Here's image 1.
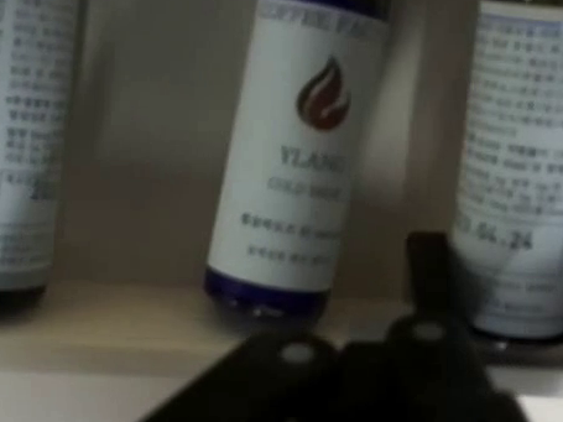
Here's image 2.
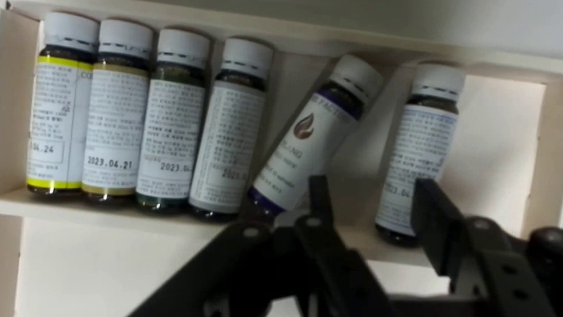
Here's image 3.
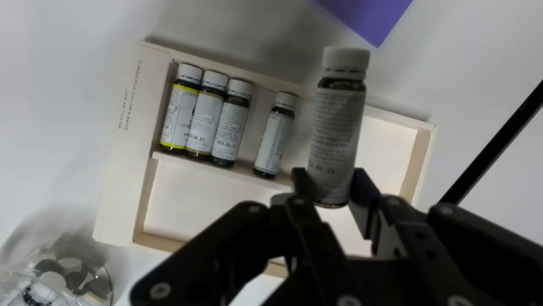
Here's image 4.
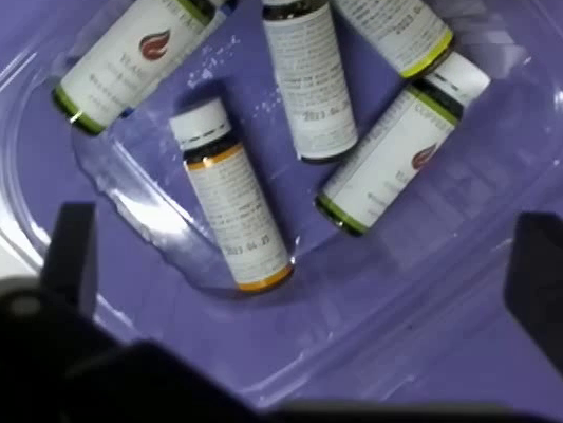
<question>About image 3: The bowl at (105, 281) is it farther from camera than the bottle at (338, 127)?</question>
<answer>Yes</answer>
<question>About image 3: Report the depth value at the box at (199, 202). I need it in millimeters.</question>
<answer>305 mm</answer>
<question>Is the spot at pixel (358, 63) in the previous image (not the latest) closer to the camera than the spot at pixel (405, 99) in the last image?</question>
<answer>Yes</answer>
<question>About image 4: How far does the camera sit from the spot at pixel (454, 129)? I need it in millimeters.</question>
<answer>306 mm</answer>
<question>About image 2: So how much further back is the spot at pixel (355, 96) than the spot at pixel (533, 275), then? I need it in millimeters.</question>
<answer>82 mm</answer>
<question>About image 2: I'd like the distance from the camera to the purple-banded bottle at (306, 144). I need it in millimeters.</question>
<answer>178 mm</answer>
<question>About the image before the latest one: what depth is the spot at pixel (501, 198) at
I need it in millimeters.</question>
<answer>320 mm</answer>
